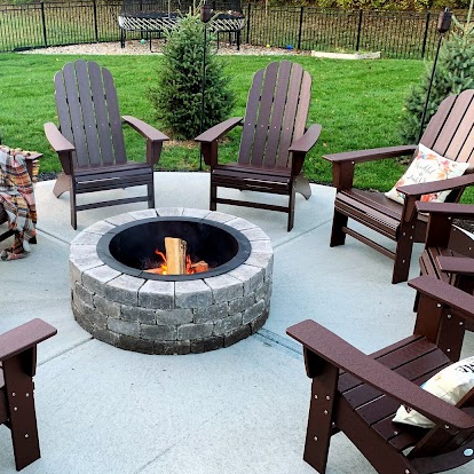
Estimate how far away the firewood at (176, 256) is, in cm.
333.8
